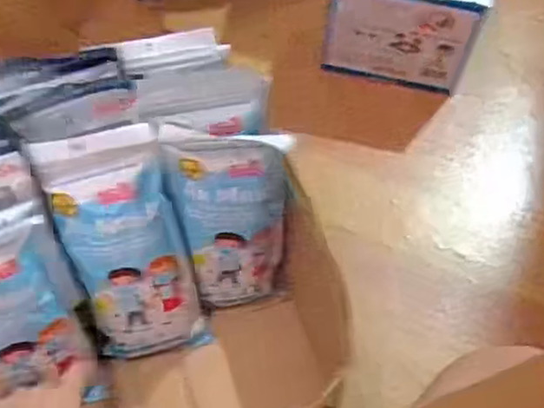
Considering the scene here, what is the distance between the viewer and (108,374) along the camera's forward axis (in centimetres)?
62.7

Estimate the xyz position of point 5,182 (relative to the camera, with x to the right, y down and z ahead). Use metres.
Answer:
(-0.197, -0.016, 0.515)

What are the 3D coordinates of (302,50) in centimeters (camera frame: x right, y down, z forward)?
(3.9, -19.7, 88.4)

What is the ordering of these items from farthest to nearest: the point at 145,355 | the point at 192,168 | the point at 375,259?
the point at 375,259
the point at 145,355
the point at 192,168

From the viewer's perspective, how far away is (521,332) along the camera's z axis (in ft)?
2.097

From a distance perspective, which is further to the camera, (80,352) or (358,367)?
(358,367)

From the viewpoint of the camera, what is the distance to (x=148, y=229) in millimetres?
564

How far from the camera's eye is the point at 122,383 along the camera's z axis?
0.626 m

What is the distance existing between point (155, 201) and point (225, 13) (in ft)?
1.331

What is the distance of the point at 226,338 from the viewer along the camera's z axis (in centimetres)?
64.6

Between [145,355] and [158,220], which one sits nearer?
[158,220]

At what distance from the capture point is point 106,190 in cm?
54.7

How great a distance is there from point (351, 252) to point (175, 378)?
219 millimetres

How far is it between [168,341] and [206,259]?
0.279 ft

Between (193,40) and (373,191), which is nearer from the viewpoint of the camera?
(193,40)

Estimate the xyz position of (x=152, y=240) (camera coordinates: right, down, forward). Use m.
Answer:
(-0.099, 0.030, 0.572)

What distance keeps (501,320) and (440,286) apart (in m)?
0.068

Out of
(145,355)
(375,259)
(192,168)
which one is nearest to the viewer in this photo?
(192,168)

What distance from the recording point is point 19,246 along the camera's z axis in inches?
19.85

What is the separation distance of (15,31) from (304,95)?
1.213 ft

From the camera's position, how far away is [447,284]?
0.689 m

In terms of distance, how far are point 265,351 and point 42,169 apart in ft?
0.850

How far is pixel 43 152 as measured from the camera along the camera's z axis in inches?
20.59
